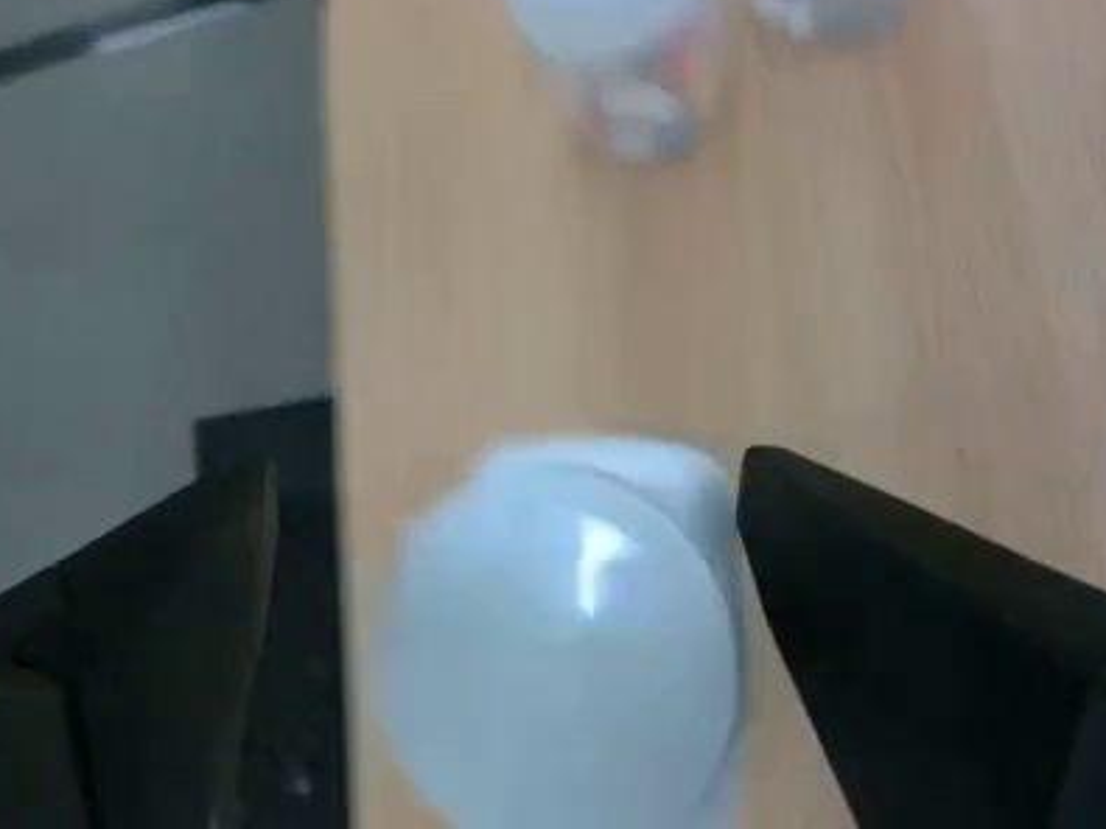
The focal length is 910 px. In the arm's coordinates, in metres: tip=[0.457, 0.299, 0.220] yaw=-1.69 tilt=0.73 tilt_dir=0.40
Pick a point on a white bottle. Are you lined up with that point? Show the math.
White bottle: pixel (569, 628)
Going straight down, the gripper lands at: (506, 493)
Offset right in the picture ≈ 0.011 m
Offset up in the picture ≈ -0.015 m
Picture right, in the arm's axes = (cos(yaw), sin(yaw)) = (cos(-1.69), sin(-1.69)) = (-0.119, -0.993)
Picture up, in the arm's axes = (-sin(yaw), cos(yaw)) = (0.993, -0.119)
Move = offset right × picture right + offset up × picture up = 0.011 × (-0.119, -0.993) + (-0.015) × (0.993, -0.119) = (-0.016, -0.009) m
Target = tip + move = (0.457, 0.299) + (-0.016, -0.009) = (0.441, 0.290) m
Distance to move = √((-0.016)² + (-0.009)²) = 0.018 m
Lined up (within 0.02 m)? 0.018 < 0.02, so yes
